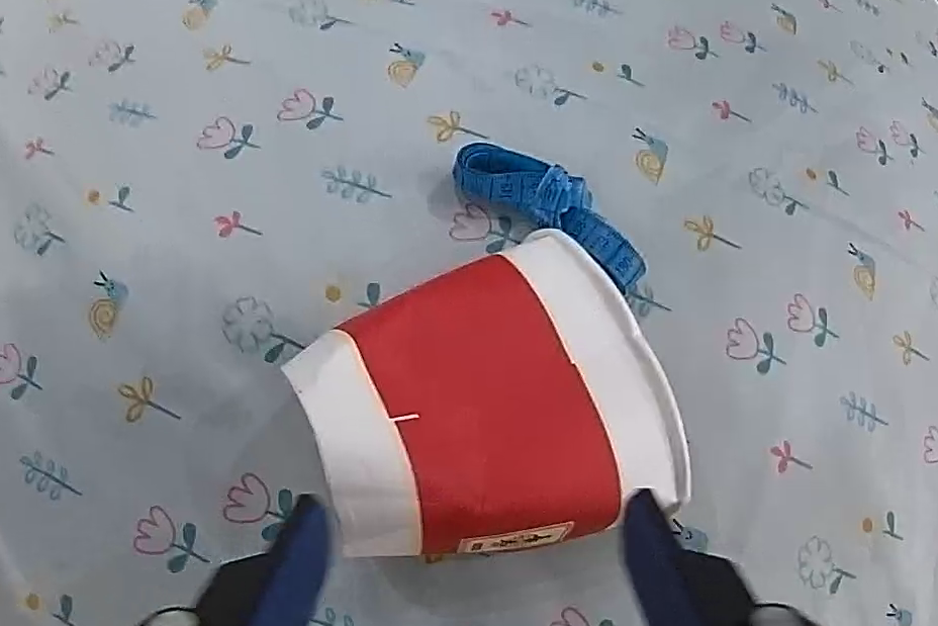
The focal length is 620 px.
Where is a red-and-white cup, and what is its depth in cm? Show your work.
Position in the image: (487, 406)
Edge pixels: (442, 274), (531, 548)
Apparent size = √((531 - 442)² + (548 - 274)²) = 288 px
True size ≈ 7.1 cm
Distance = focal length × true size / apparent size = 620 × 7.1 / 288 = 15.3 cm
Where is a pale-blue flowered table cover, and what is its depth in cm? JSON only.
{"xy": [169, 107], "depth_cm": 20.1}
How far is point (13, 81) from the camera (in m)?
0.200
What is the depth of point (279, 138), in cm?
20.1
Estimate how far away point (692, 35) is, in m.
0.239
